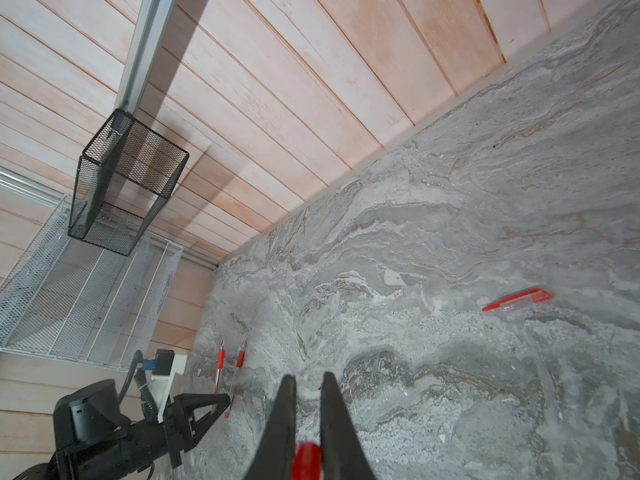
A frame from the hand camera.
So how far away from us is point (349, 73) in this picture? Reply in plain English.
The depth is 414 millimeters.
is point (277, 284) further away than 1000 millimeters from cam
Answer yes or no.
No.
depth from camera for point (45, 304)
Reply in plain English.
Its depth is about 603 millimeters.
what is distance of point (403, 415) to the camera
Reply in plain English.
Roughly 287 millimeters from the viewpoint.
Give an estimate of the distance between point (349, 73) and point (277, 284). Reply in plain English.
Estimated: 402 millimeters.
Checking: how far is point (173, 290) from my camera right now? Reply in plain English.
Close to 856 millimeters.
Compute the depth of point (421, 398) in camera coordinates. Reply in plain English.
Looks like 281 millimeters.
